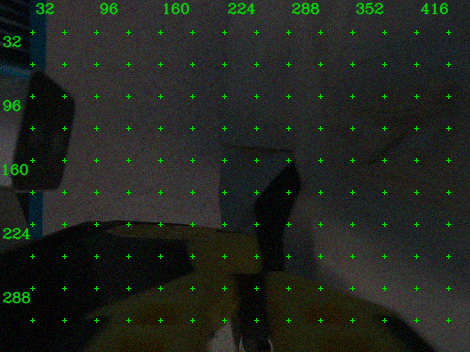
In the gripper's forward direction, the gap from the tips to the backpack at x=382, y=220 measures 8.1 cm.
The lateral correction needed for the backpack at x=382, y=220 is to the right.
